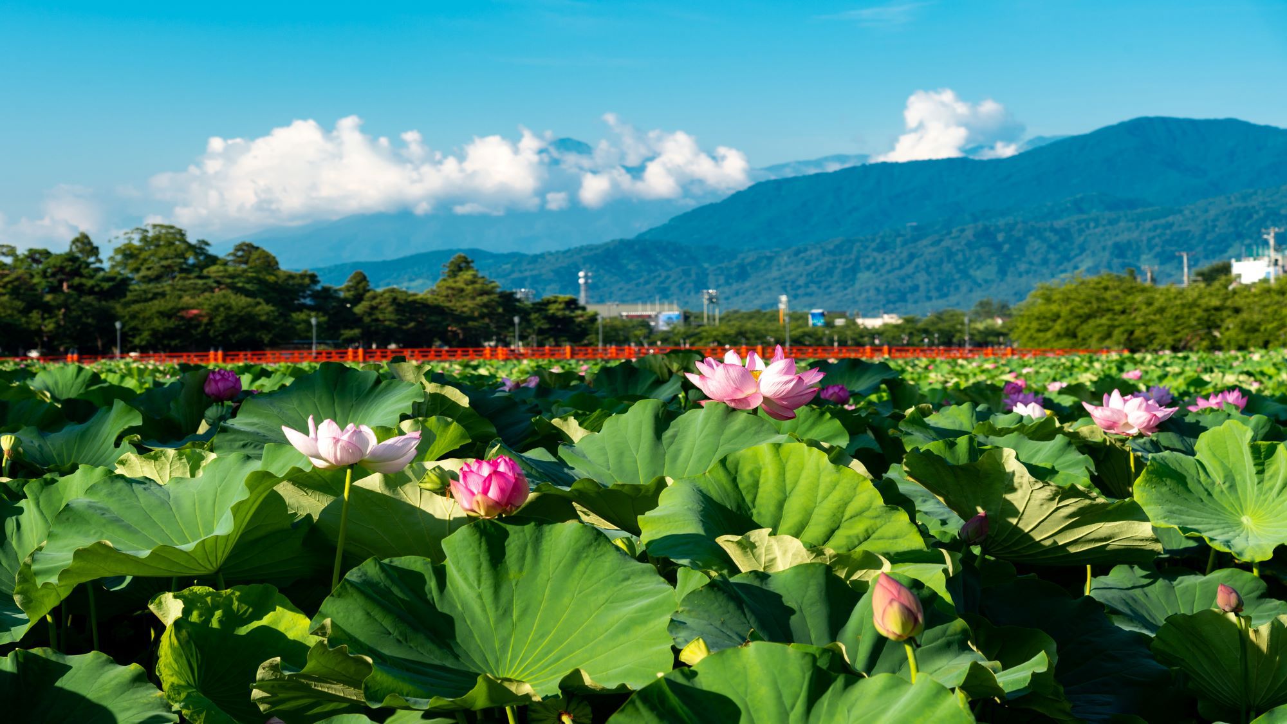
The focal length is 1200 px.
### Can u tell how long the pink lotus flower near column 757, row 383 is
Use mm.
Probably 260 millimeters.

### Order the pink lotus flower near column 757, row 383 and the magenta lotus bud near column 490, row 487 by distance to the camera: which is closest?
The magenta lotus bud is nearer.

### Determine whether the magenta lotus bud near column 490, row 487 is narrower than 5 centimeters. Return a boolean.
false

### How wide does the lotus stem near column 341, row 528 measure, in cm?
The lotus stem near column 341, row 528: about 1.0 centimeters.

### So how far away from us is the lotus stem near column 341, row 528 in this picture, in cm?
The camera is 176.5 centimeters from the lotus stem near column 341, row 528.

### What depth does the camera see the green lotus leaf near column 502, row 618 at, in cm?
It's roughly 158.7 centimeters from the lens.

